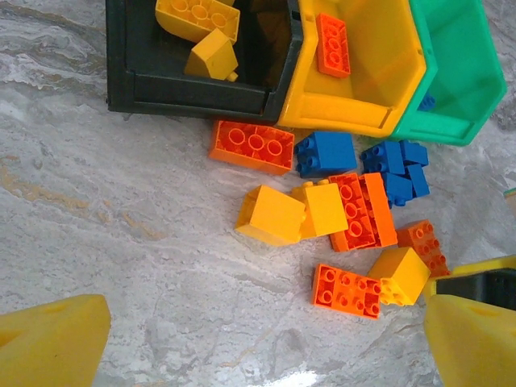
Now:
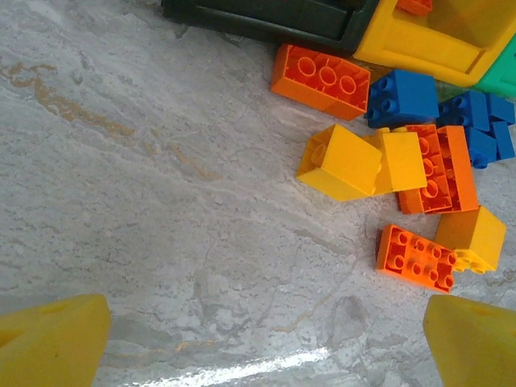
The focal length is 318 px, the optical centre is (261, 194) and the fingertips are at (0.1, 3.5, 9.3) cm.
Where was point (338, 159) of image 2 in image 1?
[264, 214]
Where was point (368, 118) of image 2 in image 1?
[299, 171]
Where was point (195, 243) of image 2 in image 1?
[145, 296]
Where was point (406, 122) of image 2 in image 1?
[331, 173]
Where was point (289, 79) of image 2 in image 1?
[220, 149]
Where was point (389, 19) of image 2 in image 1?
[302, 94]
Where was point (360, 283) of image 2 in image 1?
[298, 317]
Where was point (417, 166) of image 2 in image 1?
[337, 212]
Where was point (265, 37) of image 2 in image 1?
[198, 117]
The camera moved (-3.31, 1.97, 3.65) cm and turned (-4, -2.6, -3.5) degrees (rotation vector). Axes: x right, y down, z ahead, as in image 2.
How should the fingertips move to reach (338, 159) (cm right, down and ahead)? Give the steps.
Same point in image 1: (264, 214)
Lens distortion: small
Without the rotation = (264, 214) rotated by (4, 2.6, 3.5) degrees = (278, 192)
Shift in x = 278 - 338 = -60 px
Pixels from centre = 278 - 261 = 17 px
Depth = (focal length × move right - pixels from centre × move ahead) / shift = (318 × (-3.31) - 17 × 3.65) / (-60) = (-1052.58 - 62.05) / (-60) = -1114.63 / (-60) = 18.6 cm
Right of the camera = (x - centre x) × depth / focal length = (338 - 261) × 18.6 / 318 = 4.5 cm
Down from the camera = (y - centre y) × depth / focal length = (159 - 194) × 18.6 / 318 = -2.0 cm
From the fingertips = (right, down, depth) - fingertips = (4.5, -2.0, 18.6) - (0.1, 3.5, 9.3) = (4.4, -5.5, 9.3) cm
Would closing now pinch that exact spot? no
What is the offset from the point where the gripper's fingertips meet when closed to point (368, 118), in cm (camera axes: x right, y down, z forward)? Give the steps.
Same point in image 1: (299, 171)
Lens distortion: small
Without the rotation = (299, 171) rotated by (4, 2.6, 3.5) degrees = (316, 151)
Shift in x = 316 - 368 = -52 px
Pixels from centre = 316 - 261 = 55 px
Depth = (focal length × move right - pixels from centre × move ahead) / shift = (318 × (-3.31) - 55 × 3.65) / (-52) = (-1052.58 - 200.75) / (-52) = -1253.33 / (-52) = 24.1 cm
Right of the camera = (x - centre x) × depth / focal length = (368 - 261) × 24.1 / 318 = 8.1 cm
Down from the camera = (y - centre y) × depth / focal length = (118 - 194) × 24.1 / 318 = -5.8 cm
From the fingertips = (right, down, depth) - fingertips = (8.1, -5.8, 24.1) - (0.1, 3.5, 9.3) = (8.0, -9.3, 14.8) cm
Would closing now pinch that exact spot? no
